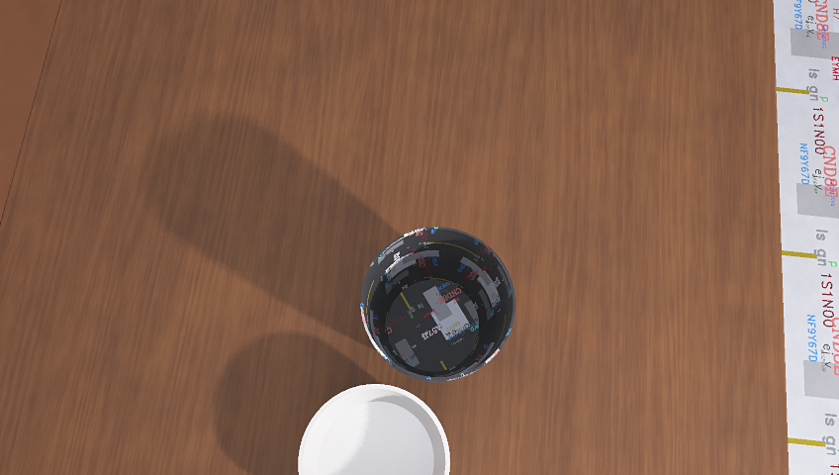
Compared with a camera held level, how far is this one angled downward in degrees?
74

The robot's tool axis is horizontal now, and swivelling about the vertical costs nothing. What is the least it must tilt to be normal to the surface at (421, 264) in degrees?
12

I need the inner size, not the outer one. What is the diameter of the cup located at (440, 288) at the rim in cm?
8.2

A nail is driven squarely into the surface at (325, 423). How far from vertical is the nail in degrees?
77

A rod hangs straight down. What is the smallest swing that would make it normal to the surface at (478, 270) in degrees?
82

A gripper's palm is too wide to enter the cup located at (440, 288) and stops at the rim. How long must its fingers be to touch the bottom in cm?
7.9

